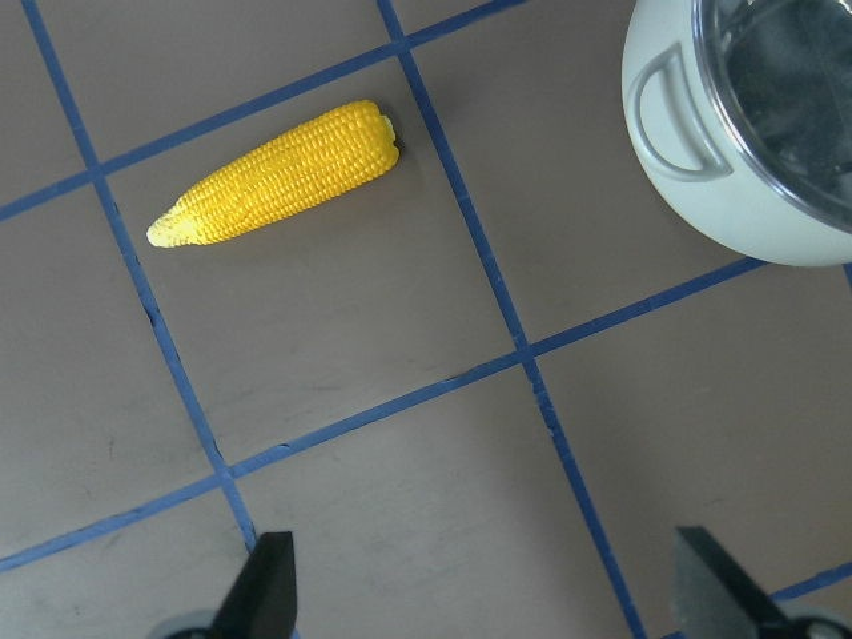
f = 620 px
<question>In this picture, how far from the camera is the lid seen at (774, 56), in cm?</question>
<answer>roughly 39 centimetres</answer>
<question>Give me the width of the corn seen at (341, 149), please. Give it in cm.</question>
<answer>roughly 5 centimetres</answer>
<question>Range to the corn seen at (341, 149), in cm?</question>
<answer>roughly 40 centimetres</answer>
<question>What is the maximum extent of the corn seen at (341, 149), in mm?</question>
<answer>roughly 182 millimetres</answer>
